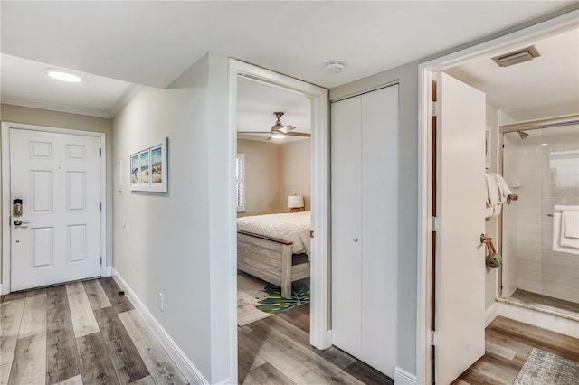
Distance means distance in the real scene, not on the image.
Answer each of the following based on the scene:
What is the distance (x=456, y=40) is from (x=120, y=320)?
3.57 metres

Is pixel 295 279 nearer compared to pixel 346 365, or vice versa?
pixel 346 365

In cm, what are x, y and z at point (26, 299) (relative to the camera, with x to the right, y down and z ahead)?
(-305, 125, 332)

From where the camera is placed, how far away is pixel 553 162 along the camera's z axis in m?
3.09

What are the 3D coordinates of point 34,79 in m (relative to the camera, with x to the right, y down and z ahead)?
(-2.46, -1.09, 2.76)

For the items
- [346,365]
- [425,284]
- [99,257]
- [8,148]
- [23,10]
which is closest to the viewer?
[23,10]

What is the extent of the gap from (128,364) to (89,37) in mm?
2225

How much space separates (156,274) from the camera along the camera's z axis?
2.52 m

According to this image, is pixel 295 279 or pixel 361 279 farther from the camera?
pixel 295 279

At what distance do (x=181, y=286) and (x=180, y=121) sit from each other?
121cm

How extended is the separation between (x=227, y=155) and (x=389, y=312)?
5.02 ft

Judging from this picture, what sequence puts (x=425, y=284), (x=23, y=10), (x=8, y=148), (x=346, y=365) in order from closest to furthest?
(x=23, y=10), (x=425, y=284), (x=346, y=365), (x=8, y=148)

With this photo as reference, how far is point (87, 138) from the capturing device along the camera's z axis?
395 centimetres

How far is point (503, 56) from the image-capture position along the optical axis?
5.80 feet

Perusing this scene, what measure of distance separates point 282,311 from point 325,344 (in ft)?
2.71

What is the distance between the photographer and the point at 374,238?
2.05 m

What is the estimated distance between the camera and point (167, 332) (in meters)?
2.32

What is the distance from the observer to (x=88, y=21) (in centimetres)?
137

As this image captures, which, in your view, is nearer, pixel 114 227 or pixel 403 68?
pixel 403 68

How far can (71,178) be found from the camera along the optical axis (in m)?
3.84

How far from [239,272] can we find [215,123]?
3.21 meters

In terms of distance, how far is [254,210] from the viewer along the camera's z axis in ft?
21.8

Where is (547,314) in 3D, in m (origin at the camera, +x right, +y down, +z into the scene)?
(2.43, 1.14, 2.68)
